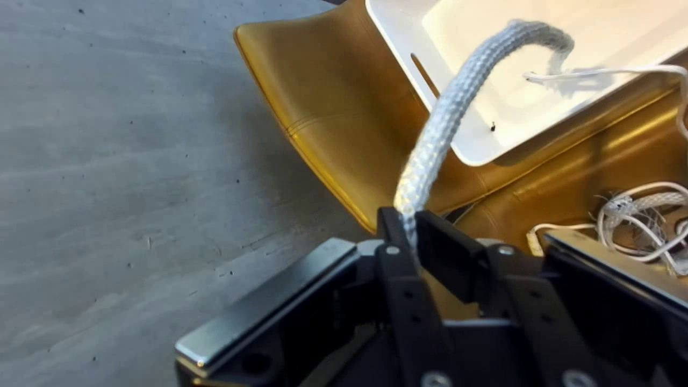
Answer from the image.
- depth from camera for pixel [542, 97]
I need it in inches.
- approximately 22.9 in
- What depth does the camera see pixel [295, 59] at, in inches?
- approximately 22.2 in
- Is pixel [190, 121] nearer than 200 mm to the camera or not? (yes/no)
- no
